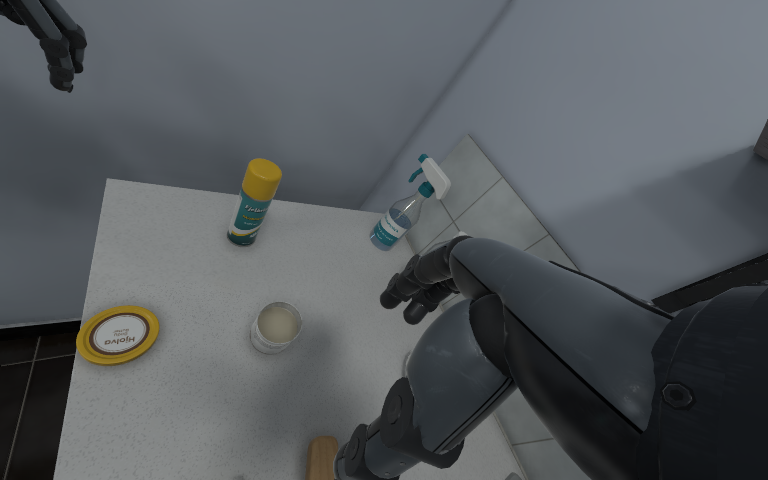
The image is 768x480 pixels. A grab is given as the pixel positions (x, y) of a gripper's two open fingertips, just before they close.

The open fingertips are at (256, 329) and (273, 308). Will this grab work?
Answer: No

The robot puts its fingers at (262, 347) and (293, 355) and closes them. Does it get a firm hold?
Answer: No

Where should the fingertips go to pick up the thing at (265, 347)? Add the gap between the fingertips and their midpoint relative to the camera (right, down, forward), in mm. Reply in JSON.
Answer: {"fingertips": [[238, 327], [284, 362]], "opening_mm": 81, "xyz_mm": [-173, 149, 382]}

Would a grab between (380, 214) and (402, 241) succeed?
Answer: Yes

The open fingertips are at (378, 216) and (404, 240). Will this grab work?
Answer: Yes

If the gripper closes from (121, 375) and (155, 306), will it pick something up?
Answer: Yes

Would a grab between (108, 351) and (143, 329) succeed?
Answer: No

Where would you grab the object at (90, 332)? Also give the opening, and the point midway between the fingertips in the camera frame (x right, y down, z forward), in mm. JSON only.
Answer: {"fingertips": [[63, 350], [169, 323]], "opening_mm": 90, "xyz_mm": [-312, 114, 321]}

